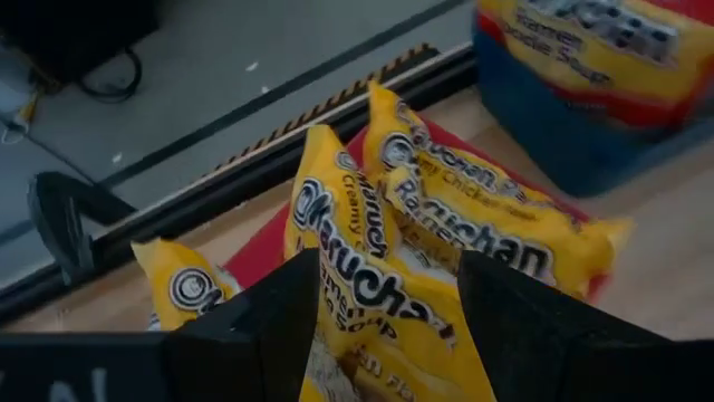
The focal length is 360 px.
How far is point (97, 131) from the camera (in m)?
1.562
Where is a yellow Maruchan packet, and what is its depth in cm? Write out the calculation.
Pixel: (464, 208)
Endpoints: (364, 150), (594, 276)
Size in pixels = √((594 − 364)² + (276 − 150)²) = 262 px
Physical size ≈ 10.0 cm
Distance from the camera = focal length × physical size / size in pixels = 360 × 10.0 / 262 = 13.7 cm
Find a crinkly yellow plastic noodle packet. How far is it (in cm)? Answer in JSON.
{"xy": [399, 313], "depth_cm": 12.5}
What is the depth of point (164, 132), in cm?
147.0
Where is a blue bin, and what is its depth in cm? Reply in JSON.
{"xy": [591, 155], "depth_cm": 17.9}
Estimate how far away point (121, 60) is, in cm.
173.5
